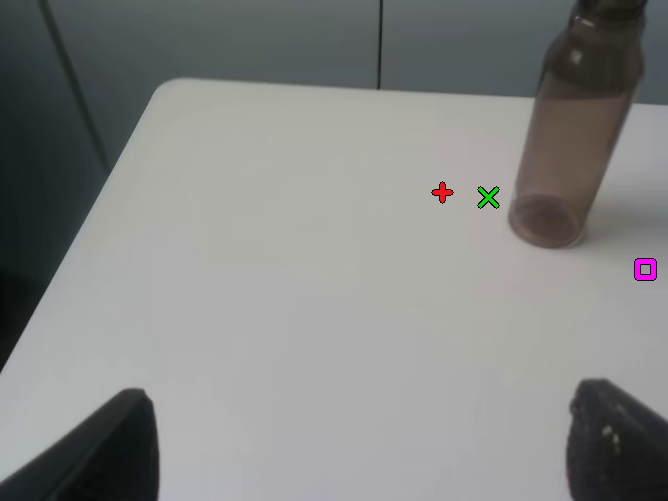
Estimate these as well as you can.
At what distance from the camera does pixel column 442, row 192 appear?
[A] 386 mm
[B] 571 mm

[B] 571 mm

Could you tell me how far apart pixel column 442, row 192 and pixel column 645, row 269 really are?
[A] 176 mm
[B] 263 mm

[A] 176 mm

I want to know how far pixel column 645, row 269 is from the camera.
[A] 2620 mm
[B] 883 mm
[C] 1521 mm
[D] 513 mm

[D] 513 mm

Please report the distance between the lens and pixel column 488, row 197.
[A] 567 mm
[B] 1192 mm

[A] 567 mm

